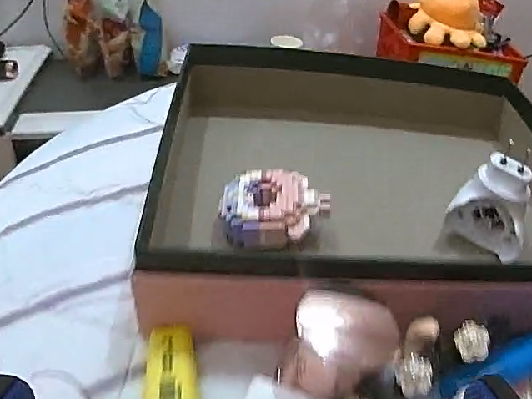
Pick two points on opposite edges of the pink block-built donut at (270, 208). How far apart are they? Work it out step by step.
True size ≈ 6.4 cm
Opposite edges: (218, 209), (328, 209)
Size in pixels = 328 - 218 = 110 px
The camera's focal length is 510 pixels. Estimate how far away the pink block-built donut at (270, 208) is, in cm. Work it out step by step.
Distance = focal length * true size / size in pixels = 510 * 6.4 / 110 = 29.7 cm
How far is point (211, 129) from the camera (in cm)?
39.9
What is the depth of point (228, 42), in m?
1.239
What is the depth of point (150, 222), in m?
0.248
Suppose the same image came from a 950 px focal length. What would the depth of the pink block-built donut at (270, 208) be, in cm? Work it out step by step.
Distance = focal length * true size / size in pixels = 950 * 6.4 / 110 = 55.3 cm
